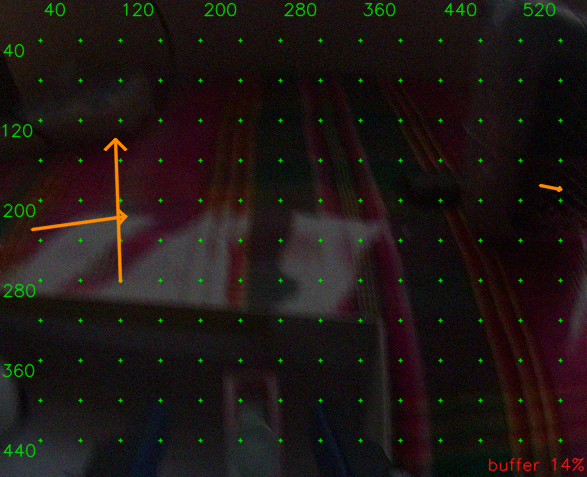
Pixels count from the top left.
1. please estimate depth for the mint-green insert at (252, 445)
0.11 metres
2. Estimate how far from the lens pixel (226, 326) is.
0.13 metres
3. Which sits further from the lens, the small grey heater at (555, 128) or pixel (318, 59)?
Pixel (318, 59)
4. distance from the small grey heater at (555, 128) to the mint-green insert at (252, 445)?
0.18 metres
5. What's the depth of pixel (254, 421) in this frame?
0.11 metres
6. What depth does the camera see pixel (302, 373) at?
0.15 metres
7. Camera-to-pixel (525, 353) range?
0.16 metres
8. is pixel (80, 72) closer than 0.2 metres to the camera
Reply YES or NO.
NO
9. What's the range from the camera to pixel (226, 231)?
0.21 metres
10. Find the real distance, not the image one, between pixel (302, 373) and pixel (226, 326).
0.04 metres
